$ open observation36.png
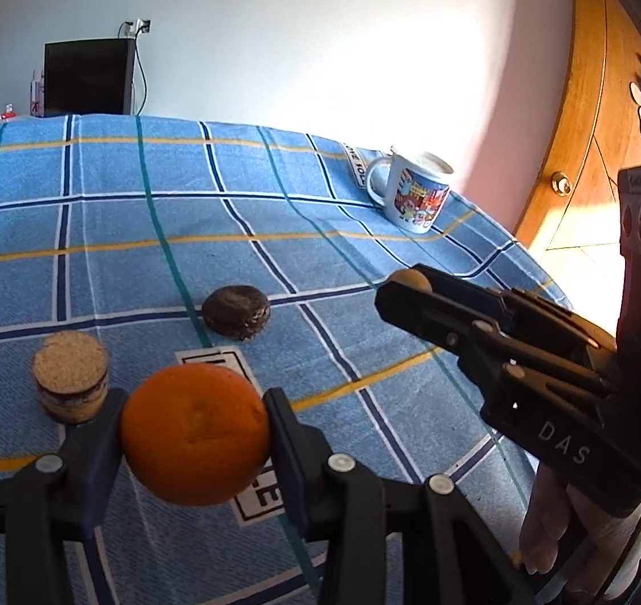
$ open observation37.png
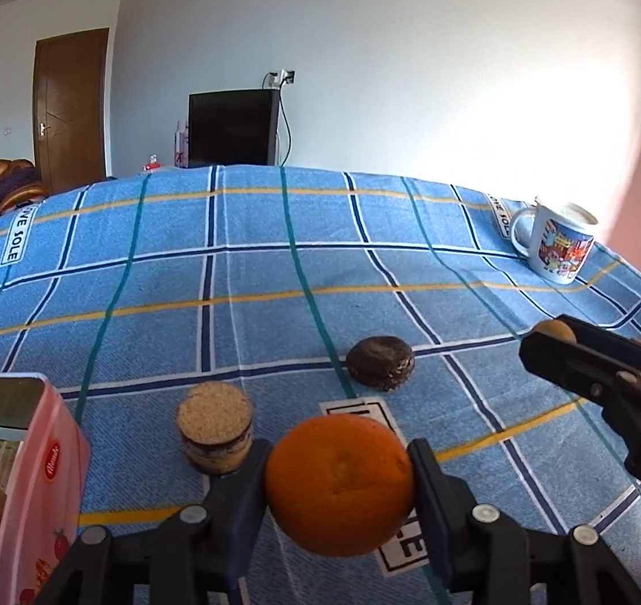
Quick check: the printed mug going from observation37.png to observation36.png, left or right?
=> Left.
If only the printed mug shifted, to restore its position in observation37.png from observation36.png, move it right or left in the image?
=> Right.
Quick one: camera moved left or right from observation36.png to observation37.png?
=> Left.
